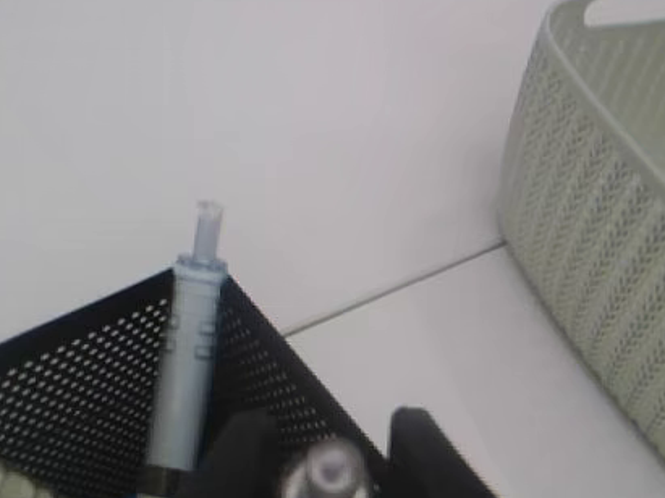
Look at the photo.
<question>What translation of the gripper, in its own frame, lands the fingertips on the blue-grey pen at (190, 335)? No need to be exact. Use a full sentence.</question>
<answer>The hand-frame displacement from the fingertips to the blue-grey pen at (190, 335) is 27 millimetres to the left, 4 millimetres up and 36 millimetres forward.</answer>
